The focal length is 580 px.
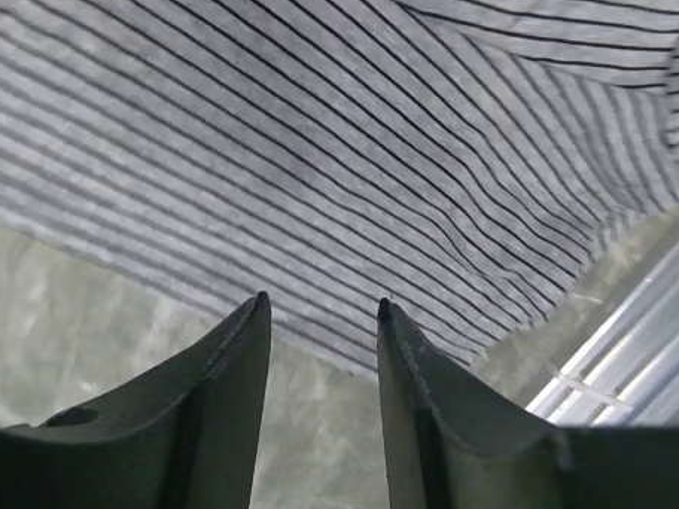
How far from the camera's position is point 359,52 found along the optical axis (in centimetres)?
17.7

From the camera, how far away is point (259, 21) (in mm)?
166

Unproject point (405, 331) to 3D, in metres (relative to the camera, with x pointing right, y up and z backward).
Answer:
(0.014, -0.016, -0.120)

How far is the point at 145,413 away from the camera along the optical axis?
0.08 m

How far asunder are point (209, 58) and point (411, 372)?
115 millimetres

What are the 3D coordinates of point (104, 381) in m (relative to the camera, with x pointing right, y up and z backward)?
(-0.086, -0.046, -0.214)

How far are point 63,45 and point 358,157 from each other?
0.305ft

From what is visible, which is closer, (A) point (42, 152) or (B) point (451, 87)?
(A) point (42, 152)

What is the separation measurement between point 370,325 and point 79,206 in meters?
0.11

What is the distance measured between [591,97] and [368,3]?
91 mm

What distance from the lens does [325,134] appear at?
7.40 inches

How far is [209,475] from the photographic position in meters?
0.09

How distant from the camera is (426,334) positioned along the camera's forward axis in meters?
0.24

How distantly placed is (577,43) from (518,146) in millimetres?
39

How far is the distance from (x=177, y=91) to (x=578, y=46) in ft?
0.44

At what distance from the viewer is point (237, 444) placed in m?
0.11

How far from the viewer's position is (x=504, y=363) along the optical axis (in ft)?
0.86

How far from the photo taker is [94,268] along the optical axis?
19.1 cm

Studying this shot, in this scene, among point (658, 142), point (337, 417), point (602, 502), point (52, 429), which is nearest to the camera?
point (602, 502)

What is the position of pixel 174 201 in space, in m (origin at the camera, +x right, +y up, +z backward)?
(-0.052, 0.017, -0.186)

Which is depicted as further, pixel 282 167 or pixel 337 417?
pixel 337 417

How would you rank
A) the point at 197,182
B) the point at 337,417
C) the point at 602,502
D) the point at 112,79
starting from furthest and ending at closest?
the point at 337,417, the point at 197,182, the point at 112,79, the point at 602,502

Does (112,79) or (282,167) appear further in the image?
(282,167)
